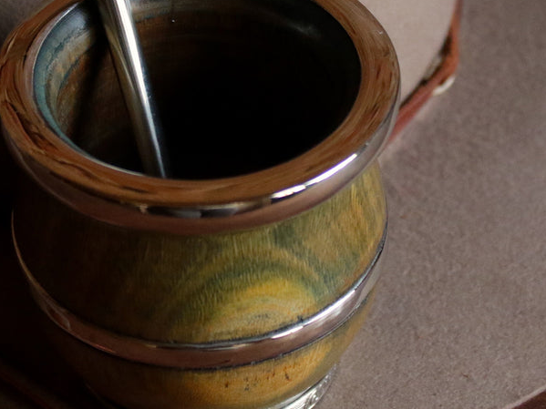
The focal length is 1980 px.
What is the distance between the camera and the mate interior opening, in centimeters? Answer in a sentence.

Seen from the camera, the mate interior opening lies at a depth of 42.4 centimetres.

